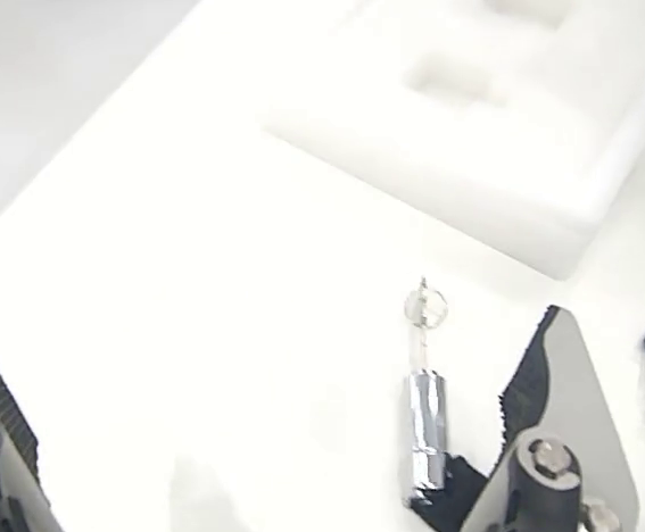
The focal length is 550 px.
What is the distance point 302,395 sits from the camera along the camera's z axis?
10.08 inches

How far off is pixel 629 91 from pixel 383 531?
0.268 metres

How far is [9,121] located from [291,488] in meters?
1.375

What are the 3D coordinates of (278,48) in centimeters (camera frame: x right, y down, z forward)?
(-3.2, -15.6, 39.2)

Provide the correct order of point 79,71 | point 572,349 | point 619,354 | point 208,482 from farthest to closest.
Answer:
point 79,71
point 619,354
point 208,482
point 572,349

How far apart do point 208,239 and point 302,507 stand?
151 millimetres

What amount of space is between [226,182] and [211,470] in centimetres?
16.8

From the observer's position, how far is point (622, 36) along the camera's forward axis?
1.128 ft

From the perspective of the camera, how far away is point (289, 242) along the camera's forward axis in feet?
0.998

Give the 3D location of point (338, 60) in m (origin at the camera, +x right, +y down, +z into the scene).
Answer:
(0.009, -0.123, 0.333)

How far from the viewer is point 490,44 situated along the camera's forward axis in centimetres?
34.3

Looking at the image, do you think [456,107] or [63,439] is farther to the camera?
[456,107]

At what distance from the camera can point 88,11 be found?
1.512m

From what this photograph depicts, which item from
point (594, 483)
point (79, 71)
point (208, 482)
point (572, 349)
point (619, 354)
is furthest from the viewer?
point (79, 71)

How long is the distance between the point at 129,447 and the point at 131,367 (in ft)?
0.131

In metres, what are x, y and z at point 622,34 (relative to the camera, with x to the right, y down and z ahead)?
(0.180, -0.139, 0.345)

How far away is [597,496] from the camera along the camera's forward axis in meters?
0.085

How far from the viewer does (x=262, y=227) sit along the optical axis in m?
0.309

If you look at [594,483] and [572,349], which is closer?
[594,483]

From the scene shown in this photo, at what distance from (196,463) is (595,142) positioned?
0.255 meters

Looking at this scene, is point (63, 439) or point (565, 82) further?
point (565, 82)

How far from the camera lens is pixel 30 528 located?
0.240ft

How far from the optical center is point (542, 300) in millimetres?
285
